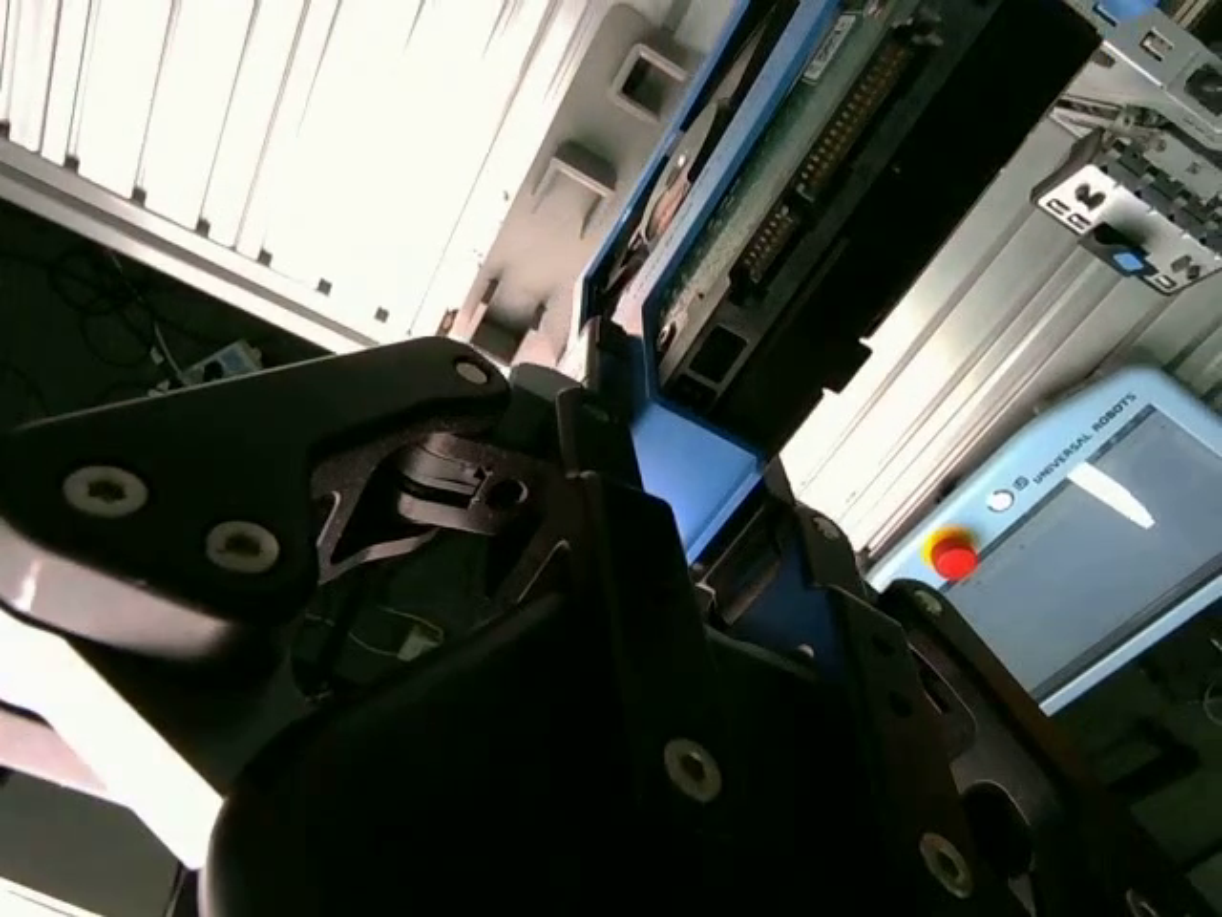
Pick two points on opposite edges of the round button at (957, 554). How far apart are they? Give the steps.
Actual size ≈ 3.2 cm
Opposite edges: (939, 573), (971, 540)
Size in pixels = √((971 - 939)² + (573 - 540)²) = 46 px
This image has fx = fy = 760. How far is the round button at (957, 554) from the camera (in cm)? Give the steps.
Depth = focal length × actual size / size in pixels = 760 × 3.2 / 46 = 52.9 cm
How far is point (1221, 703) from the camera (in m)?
1.768
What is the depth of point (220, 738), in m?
0.065
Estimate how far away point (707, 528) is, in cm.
13.8
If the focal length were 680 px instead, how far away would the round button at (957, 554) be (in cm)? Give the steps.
Depth = focal length × actual size / size in pixels = 680 × 3.2 / 46 = 47.3 cm
